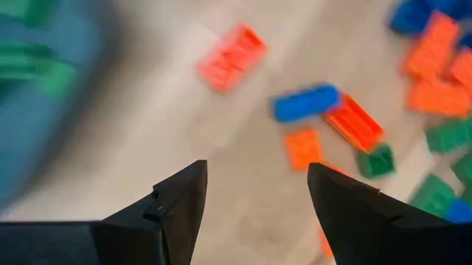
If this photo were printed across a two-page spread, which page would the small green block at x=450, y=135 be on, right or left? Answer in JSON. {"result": "right"}
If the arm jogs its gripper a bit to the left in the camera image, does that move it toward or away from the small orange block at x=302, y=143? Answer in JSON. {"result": "away from"}
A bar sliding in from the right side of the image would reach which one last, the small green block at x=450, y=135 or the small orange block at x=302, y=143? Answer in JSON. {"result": "the small orange block"}
